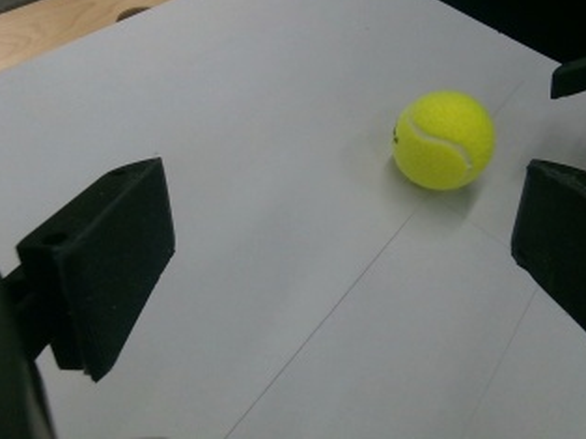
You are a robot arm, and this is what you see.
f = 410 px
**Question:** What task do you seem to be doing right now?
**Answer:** Reaching to pick something up

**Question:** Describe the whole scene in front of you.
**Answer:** A yellow-green tennis ball sits on a pale grey surface marked with thin straight lines. Black gripper fingers show at the left and right edges of the view, and a bit of light wood is visible in the top left corner.

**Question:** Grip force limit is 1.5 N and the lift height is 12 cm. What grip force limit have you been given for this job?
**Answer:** 1.5 N

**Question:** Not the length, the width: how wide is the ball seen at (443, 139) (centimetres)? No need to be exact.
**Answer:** 6

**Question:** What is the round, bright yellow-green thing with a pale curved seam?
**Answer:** A tennis ball

